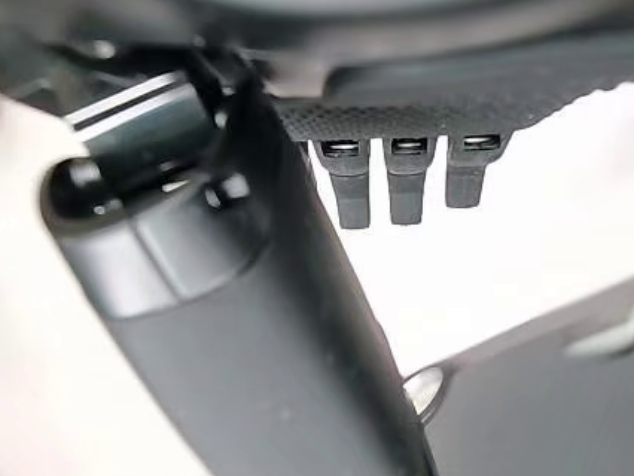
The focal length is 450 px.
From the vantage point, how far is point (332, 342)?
7.4 centimetres

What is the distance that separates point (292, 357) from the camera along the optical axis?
7.0 cm

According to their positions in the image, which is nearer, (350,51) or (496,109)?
(350,51)

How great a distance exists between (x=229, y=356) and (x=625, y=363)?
1.922ft

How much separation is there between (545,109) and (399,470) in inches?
3.08

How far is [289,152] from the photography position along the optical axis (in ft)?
0.233

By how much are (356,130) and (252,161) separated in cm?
5.3

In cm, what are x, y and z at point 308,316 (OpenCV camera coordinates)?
(-0.1, 1.2, 7.0)

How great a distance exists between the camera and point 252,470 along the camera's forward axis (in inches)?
3.12

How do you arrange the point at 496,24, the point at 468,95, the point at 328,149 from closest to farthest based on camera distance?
the point at 496,24 < the point at 468,95 < the point at 328,149

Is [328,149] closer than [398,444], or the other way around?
[398,444]

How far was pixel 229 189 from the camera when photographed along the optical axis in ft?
0.200

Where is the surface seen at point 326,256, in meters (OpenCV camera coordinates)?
(0.001, 0.003, 0.074)

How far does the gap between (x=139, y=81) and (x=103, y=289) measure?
0.027 meters

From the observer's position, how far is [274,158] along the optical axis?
0.068 m

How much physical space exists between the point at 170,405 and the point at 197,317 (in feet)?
0.066

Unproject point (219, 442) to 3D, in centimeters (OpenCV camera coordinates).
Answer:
(-1.7, 3.5, 7.6)

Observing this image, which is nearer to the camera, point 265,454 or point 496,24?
point 496,24

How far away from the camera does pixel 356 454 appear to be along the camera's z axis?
0.082m

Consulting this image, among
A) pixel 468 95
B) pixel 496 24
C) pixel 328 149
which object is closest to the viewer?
pixel 496 24

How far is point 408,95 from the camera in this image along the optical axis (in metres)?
0.070

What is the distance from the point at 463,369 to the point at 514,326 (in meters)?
0.138

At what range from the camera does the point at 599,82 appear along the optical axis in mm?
63
